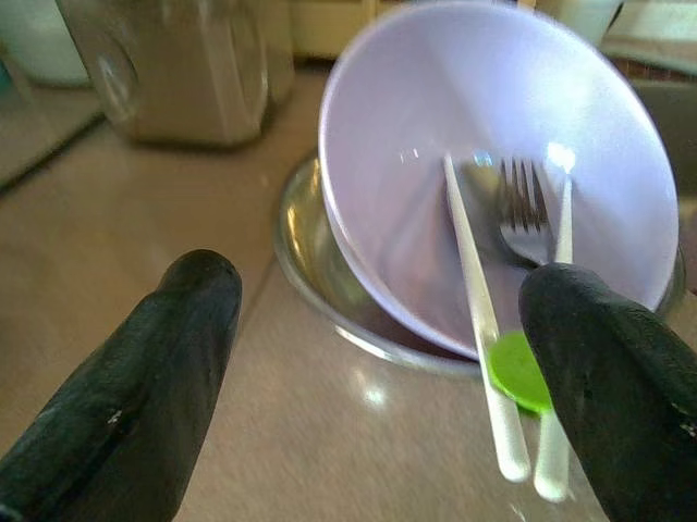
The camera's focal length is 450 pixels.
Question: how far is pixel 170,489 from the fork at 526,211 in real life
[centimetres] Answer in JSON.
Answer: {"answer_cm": 17.8}

